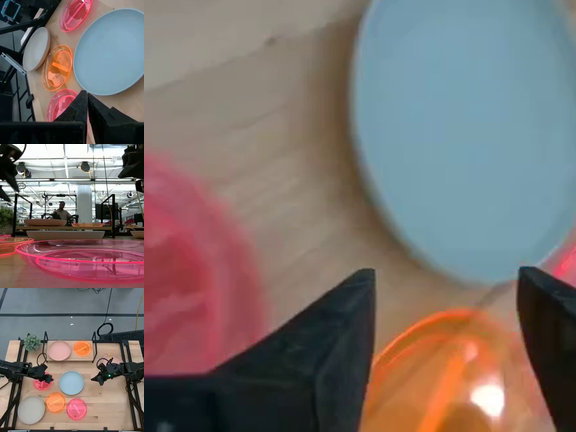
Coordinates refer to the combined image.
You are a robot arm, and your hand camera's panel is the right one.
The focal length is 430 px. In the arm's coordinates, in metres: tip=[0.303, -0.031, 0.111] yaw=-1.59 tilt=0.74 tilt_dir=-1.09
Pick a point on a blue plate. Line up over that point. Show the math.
Blue plate: at (473, 120)
Spot straight below the gripper: (278, 253)
Gap right in the image ≈ 0.122 m
Gap up in the image ≈ 0.075 m
Image right, in the arm's axes = (cos(yaw), sin(yaw)) = (cos(-1.59), sin(-1.59)) = (-0.019, -1.000)
Image up, in the arm's axes = (-sin(yaw), cos(yaw)) = (1.000, -0.019)
Move = gap right × image right + gap up × image up = 0.122 × (-0.019, -1.000) + 0.075 × (1.000, -0.019) = (0.073, -0.123) m
New position = tip + move = (0.303, -0.031) + (0.073, -0.123) = (0.376, -0.154) m
Length of the move = √(0.073² + (-0.123)²) = 0.143 m
Lined up before the move (within 0.02 m)? 0.143 ≥ 0.02, so no
